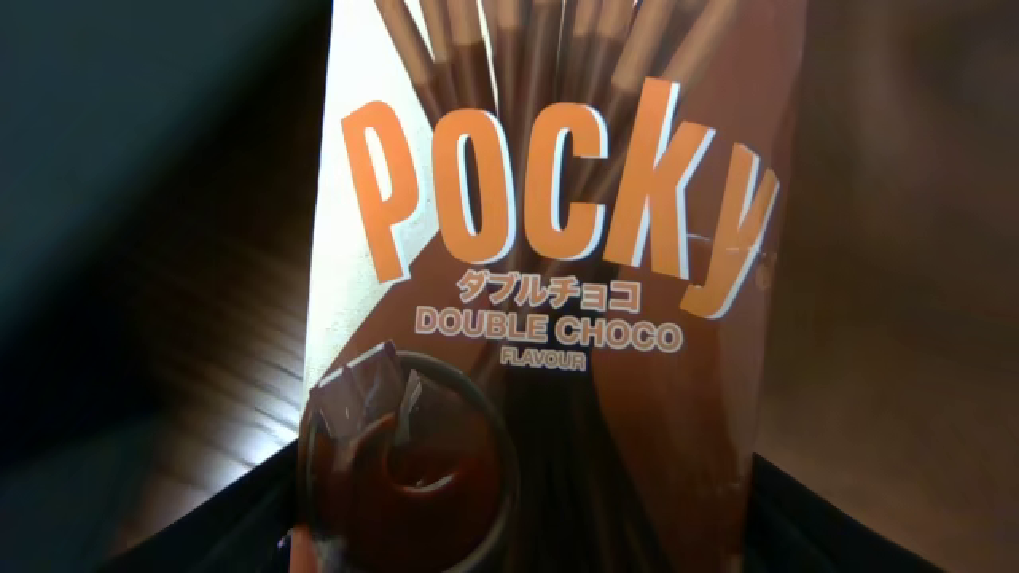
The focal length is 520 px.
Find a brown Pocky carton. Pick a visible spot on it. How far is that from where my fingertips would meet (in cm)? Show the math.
Where the fingertips would meet: at (503, 474), depth ~ 9.5 cm
Brown Pocky carton: at (558, 134), depth ~ 7.0 cm
Forward = object depth - fingertip depth = 7.0 - 9.5 = -2.5 cm
Right of the fingertips ~ 0.7 cm
Down from the fingertips ~ -5.5 cm
Straight-line distance = sqrt(forward**2 + right**2 + down**2) = sqrt((-2.5)**2 + 0.7**2 + (-5.5)**2) = 6.1 cm
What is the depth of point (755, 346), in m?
0.069
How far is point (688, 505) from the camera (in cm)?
6.8
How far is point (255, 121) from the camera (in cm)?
15.0
